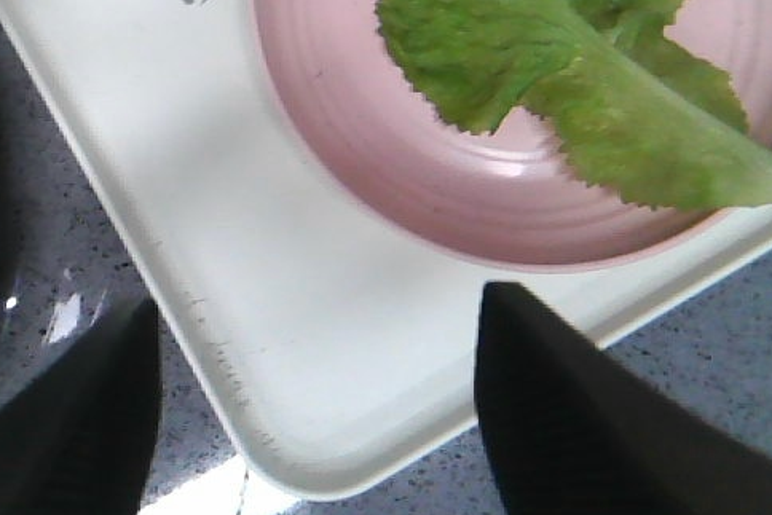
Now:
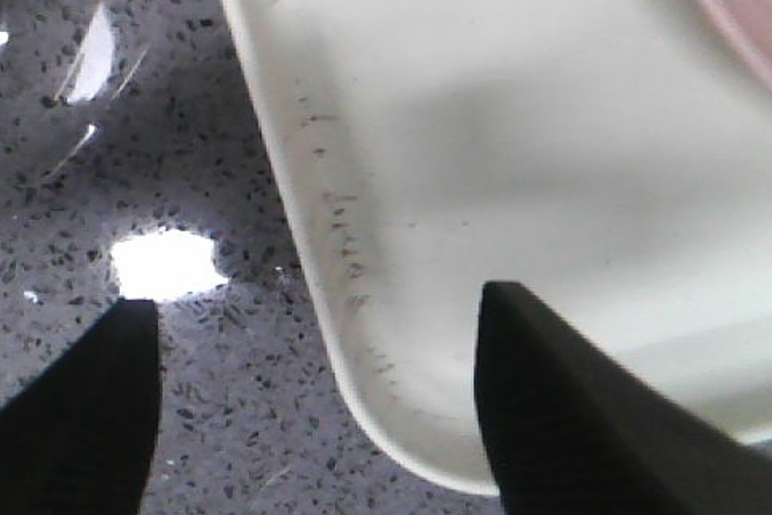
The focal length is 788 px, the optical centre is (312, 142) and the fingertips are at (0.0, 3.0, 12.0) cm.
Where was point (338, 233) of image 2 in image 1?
[222, 365]
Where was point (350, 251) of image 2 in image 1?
[232, 374]
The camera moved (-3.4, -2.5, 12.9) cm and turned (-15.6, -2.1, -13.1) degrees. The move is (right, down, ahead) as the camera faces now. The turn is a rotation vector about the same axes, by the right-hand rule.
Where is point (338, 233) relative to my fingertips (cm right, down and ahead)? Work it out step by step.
Same point in image 1: (222, 365)
Lens distortion: small
Corrected for the turn = (222, 365) rotated by (15.6, 2.1, 13.1) degrees = (231, 124)
Parallax in y = 124 - 233 = -109 px
Pixels from centre = 124 - 142 = -18 px
Depth = (focal length × move down - pixels from centre × move ahead) / parallax = (788 × (-2.5) - (-18) × 12.9) / (-109) = (-1970 - (-232.2)) / (-109) = -1737.8 / (-109) = 15.9 cm
Right of the camera = (x - centre x) × depth / focal length = (338 - 312) × 15.9 / 788 = 0.5 cm
Down from the camera = (y - centre y) × depth / focal length = (233 - 142) × 15.9 / 788 = 1.8 cm
From the fingertips = (right, down, depth) - fingertips = (0.5, 1.8, 15.9) - (0.0, 3.0, 12.0) = (0.5, -1.2, 3.9) cm
Would closing now pinch that exact spot? no
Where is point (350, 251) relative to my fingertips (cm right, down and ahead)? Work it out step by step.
Same point in image 1: (232, 374)
Lens distortion: small
Corrected for the turn = (232, 374) rotated by (15.6, 2.1, 13.1) degrees = (239, 135)
Parallax in y = 135 - 251 = -116 px
Pixels from centre = 135 - 142 = -7 px
Depth = (focal length × move down - pixels from centre × move ahead) / parallax = (788 × (-2.5) - (-7) × 12.9) / (-116) = (-1970 - (-90.3)) / (-116) = -1879.7 / (-116) = 16.2 cm
Right of the camera = (x - centre x) × depth / focal length = (350 - 312) × 16.2 / 788 = 0.8 cm
Down from the camera = (y - centre y) × depth / focal length = (251 - 142) × 16.2 / 788 = 2.2 cm
From the fingertips = (right, down, depth) - fingertips = (0.8, 2.2, 16.2) - (0.0, 3.0, 12.0) = (0.8, -0.8, 4.2) cm
Would closing now pinch that exact spot? no
